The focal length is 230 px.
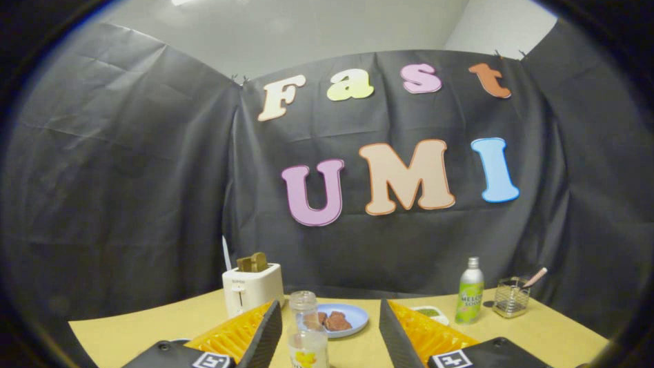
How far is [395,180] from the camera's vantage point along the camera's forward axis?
0.860 m

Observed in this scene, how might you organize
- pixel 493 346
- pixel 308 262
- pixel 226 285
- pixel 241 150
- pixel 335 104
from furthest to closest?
pixel 241 150 > pixel 335 104 > pixel 308 262 > pixel 226 285 > pixel 493 346

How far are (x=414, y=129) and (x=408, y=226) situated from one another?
0.468m

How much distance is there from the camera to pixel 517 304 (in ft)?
1.047

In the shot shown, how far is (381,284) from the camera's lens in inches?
30.59

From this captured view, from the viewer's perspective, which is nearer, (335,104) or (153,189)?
(153,189)

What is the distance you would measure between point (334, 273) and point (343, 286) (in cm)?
7.1

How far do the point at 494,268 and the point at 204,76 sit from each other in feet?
6.143

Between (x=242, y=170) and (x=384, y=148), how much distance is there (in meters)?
0.778

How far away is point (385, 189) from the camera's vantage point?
2.846 feet

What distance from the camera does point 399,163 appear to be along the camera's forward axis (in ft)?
2.857

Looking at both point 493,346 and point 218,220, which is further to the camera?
point 218,220

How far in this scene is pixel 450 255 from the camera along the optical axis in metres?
0.702

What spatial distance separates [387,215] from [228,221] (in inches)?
33.05

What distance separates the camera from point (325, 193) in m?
0.975

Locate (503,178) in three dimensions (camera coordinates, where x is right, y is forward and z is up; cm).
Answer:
(68.4, 69.1, 5.5)

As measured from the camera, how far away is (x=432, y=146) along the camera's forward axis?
84.0cm

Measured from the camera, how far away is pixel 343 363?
0.899ft

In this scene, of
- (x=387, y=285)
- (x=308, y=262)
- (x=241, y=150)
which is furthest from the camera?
(x=241, y=150)

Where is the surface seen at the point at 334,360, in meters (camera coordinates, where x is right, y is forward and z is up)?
(0.009, 0.288, -0.360)

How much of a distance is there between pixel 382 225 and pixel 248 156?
86.5 cm

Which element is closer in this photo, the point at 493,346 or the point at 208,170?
the point at 493,346

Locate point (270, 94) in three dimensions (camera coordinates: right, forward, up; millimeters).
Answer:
(-357, 1314, 666)
